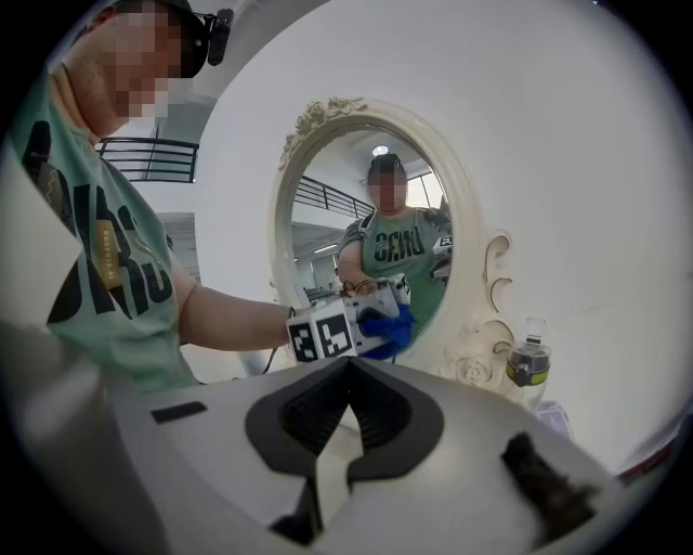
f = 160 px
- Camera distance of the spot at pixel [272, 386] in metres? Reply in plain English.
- From the viewpoint of this photo, the spot at pixel [272, 386] is 0.066 meters away.
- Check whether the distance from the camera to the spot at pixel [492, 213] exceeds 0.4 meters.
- Nope.
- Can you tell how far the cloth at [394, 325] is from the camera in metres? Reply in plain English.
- The cloth at [394, 325] appears at a camera distance of 0.277 meters.
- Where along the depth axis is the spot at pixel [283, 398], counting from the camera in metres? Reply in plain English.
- The distance from the camera to the spot at pixel [283, 398] is 0.058 meters.
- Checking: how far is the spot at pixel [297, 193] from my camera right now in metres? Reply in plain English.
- The depth of the spot at pixel [297, 193] is 0.434 meters.
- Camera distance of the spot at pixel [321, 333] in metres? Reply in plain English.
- From the viewpoint of this photo, the spot at pixel [321, 333] is 0.179 meters away.
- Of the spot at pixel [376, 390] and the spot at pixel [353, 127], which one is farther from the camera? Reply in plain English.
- Between the spot at pixel [353, 127] and the spot at pixel [376, 390], the object deeper in the scene is the spot at pixel [353, 127].
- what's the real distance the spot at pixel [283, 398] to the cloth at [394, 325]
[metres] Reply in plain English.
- Measured point to point, the spot at pixel [283, 398] and the cloth at [394, 325] are 0.246 meters apart.
